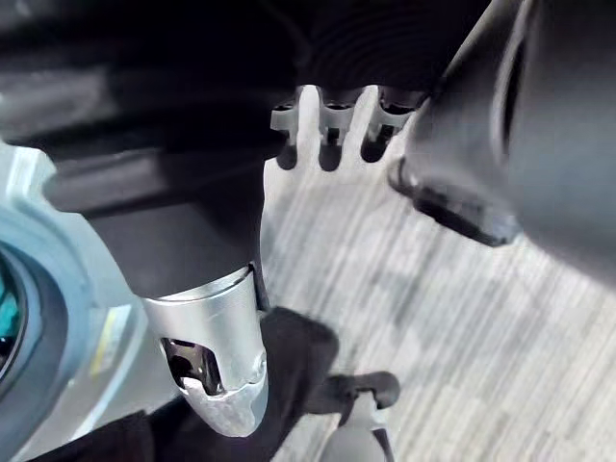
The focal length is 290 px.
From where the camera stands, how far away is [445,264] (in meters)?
0.508

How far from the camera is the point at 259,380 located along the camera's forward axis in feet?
0.266

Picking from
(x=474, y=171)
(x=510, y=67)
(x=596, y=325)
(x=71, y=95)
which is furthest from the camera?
(x=596, y=325)

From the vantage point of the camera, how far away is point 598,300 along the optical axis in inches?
18.22

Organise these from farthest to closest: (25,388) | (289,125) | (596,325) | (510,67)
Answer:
(596,325), (25,388), (289,125), (510,67)

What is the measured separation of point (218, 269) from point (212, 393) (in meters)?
0.035

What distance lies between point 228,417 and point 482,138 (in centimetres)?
10.6

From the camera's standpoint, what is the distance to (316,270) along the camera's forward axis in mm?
552

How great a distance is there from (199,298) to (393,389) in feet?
1.815

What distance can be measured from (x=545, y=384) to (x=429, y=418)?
197 mm

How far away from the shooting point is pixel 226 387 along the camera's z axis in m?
0.073

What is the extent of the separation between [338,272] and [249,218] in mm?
493

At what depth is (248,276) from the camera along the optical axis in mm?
67

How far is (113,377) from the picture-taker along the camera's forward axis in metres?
0.362

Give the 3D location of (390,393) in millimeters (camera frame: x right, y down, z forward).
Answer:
(159, 270, 516)

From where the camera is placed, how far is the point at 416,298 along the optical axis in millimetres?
517

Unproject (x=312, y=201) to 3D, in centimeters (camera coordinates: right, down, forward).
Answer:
(2.2, -7.6, 55.8)

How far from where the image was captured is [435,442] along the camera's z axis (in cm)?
50.9

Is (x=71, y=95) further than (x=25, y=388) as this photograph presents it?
No

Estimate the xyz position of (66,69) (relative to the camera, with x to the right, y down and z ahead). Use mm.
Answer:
(-30, -22, 37)

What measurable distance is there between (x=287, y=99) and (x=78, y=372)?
40.7 cm

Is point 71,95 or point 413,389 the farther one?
point 413,389

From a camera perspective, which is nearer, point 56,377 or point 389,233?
point 56,377
